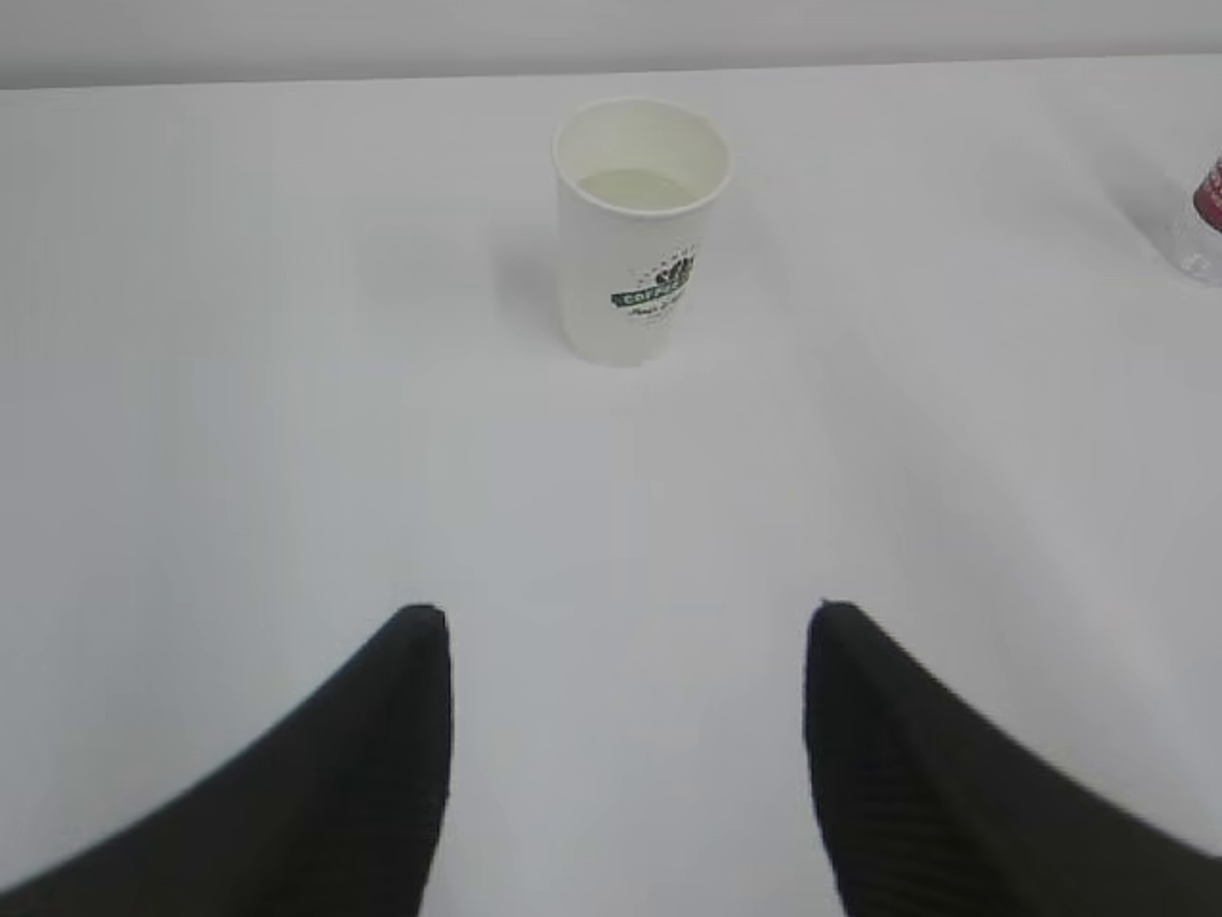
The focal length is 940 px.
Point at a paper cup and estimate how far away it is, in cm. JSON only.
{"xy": [640, 230], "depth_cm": 41.9}
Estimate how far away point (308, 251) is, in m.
0.547
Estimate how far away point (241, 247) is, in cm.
54.1
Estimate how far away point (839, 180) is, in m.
0.638
